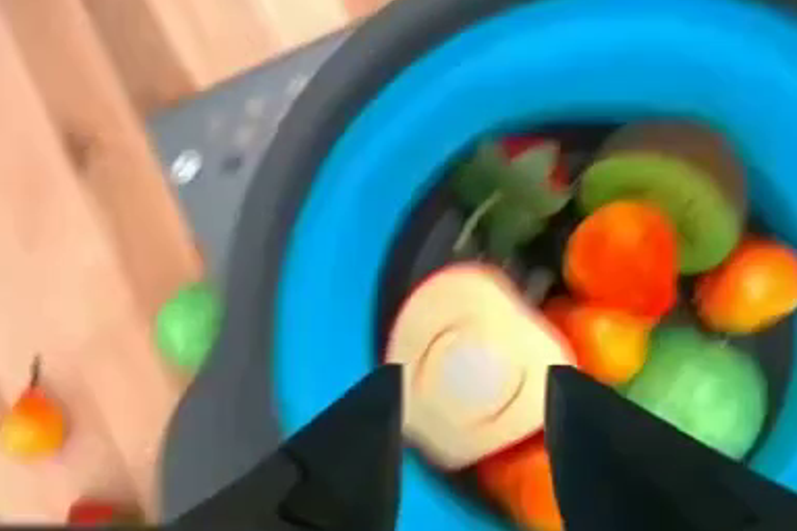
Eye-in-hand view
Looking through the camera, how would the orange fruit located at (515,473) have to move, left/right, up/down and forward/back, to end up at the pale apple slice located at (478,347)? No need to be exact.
1 centimetre left, 4 centimetres up, 1 centimetre back
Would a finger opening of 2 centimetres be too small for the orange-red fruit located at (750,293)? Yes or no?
yes
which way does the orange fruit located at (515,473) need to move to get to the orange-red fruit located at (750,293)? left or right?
right
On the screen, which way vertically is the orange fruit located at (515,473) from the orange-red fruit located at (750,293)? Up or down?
down
